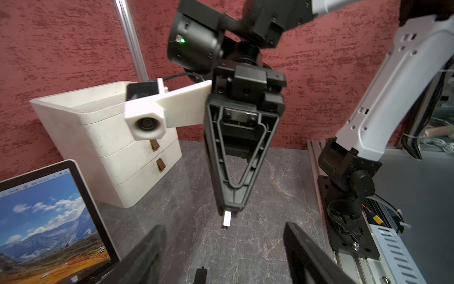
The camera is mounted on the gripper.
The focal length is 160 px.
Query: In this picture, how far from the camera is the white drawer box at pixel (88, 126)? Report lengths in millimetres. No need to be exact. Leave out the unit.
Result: 337
